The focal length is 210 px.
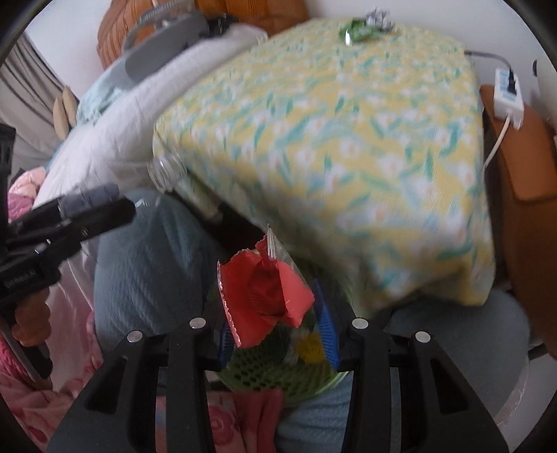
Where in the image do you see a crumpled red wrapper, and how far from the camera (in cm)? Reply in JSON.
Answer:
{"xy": [268, 296], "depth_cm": 9.5}

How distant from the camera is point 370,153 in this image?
130 mm

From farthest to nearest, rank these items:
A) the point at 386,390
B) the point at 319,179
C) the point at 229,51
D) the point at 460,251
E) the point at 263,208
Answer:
1. the point at 229,51
2. the point at 263,208
3. the point at 319,179
4. the point at 460,251
5. the point at 386,390

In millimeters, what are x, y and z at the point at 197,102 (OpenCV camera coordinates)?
(-111, -174, 243)

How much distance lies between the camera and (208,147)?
208 millimetres

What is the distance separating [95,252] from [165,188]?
19.8 cm

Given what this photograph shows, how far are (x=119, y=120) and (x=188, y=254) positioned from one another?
26.4 cm

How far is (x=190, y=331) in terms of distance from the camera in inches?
2.76

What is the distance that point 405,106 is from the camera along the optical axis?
0.461ft

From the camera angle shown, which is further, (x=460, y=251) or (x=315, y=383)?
(x=315, y=383)

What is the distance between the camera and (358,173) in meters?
0.13

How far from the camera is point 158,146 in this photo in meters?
0.28

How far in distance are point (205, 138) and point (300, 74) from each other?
13.5cm

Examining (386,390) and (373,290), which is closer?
(386,390)

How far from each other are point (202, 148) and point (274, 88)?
106 mm

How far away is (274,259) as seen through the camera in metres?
0.10

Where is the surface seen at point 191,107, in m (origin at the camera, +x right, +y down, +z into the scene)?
(-0.118, -0.166, 0.242)

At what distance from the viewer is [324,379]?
0.28 meters
